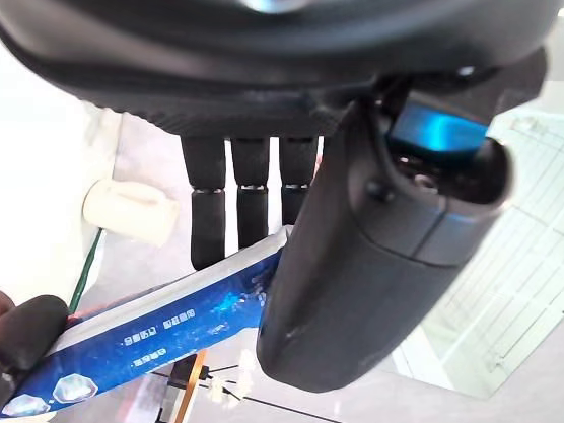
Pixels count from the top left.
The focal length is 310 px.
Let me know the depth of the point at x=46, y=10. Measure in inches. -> 1.6 inches
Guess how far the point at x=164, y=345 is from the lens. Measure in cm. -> 12.2 centimeters
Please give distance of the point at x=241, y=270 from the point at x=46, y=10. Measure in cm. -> 9.6 centimeters
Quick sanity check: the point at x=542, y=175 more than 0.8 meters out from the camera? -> no
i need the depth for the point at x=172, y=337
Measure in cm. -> 12.2 centimeters
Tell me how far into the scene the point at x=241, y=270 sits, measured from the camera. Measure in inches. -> 4.8 inches
